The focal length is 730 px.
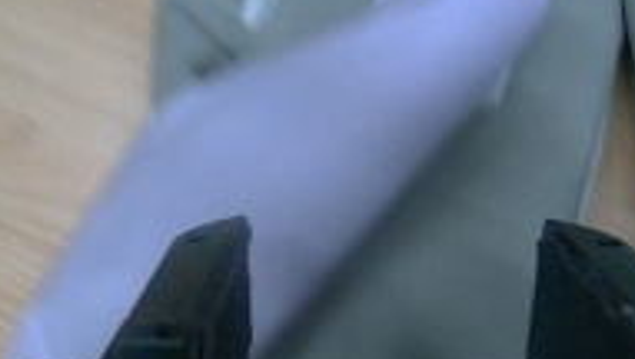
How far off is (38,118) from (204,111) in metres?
0.08

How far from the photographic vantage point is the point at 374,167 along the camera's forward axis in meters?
0.13

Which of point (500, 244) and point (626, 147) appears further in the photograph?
point (626, 147)

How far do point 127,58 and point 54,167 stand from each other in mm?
38

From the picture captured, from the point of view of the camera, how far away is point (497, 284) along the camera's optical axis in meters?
0.13

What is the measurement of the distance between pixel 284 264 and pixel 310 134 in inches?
0.88

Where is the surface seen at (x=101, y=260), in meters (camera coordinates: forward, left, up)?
(0.124, 0.037, -0.014)

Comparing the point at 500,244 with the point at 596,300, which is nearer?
the point at 596,300

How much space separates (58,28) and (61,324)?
117 mm

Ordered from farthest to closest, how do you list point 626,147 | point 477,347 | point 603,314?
point 626,147
point 477,347
point 603,314

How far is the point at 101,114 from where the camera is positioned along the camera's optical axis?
193 mm

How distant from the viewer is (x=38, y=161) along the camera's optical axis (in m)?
0.19

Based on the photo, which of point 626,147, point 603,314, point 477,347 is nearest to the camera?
point 603,314

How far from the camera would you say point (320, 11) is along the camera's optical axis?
17.6 cm

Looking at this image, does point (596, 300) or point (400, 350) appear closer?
point (596, 300)

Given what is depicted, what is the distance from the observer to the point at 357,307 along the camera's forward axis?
0.418 ft

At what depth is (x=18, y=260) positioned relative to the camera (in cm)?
17.3

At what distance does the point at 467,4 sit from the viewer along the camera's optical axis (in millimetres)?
141

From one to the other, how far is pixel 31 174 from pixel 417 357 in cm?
11.5

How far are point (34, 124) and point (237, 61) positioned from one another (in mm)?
60

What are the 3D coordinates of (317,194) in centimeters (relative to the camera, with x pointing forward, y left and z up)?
(11.4, 0.0, -0.3)

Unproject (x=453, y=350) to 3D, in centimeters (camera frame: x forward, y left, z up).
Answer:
(11.9, -2.3, -2.9)

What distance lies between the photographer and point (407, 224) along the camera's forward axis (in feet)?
0.47
